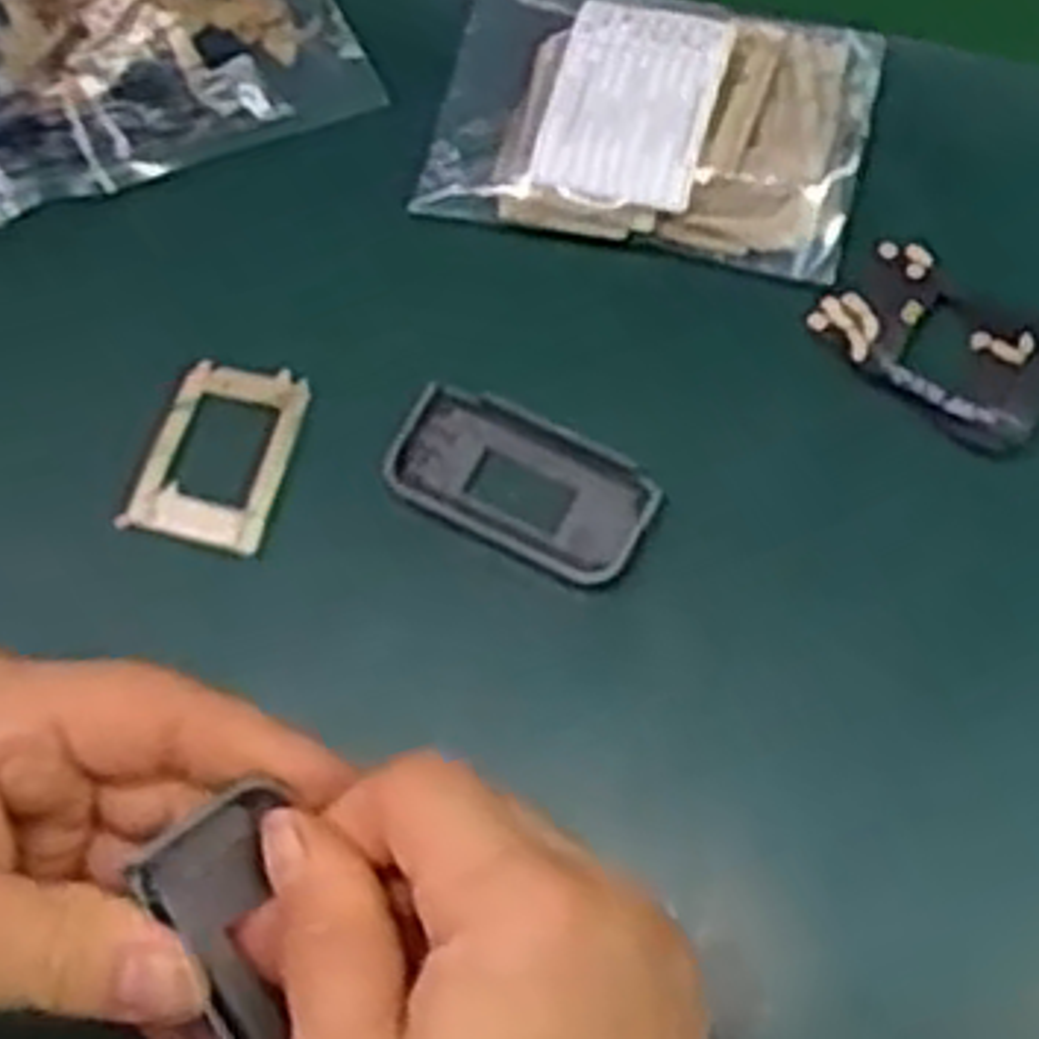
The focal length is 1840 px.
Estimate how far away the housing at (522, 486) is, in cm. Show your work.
Opposite edges: (403, 424), (641, 543)
Actual size ≈ 7.8 cm
Size in pixels = √((641 − 403)² + (543 − 424)²) = 266 px
Depth = focal length × actual size ÷ size in pixels = 1840 × 7.8 ÷ 266 = 54.0 cm
